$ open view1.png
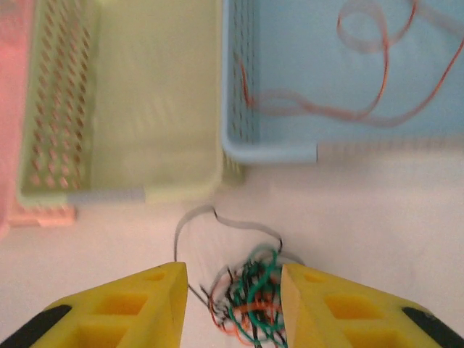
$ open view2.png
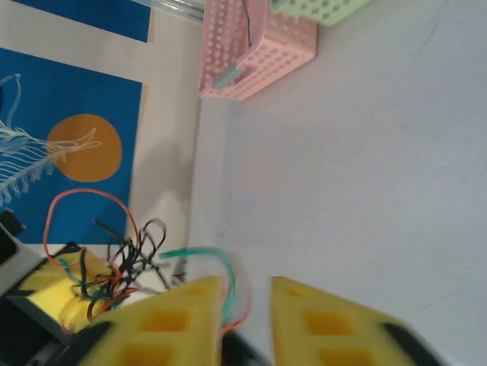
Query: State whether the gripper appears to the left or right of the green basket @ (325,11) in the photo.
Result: left
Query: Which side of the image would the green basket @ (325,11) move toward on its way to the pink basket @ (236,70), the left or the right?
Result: left
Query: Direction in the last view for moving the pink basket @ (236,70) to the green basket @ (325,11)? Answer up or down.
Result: up
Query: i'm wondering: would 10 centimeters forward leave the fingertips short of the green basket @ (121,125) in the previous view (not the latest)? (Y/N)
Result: Y
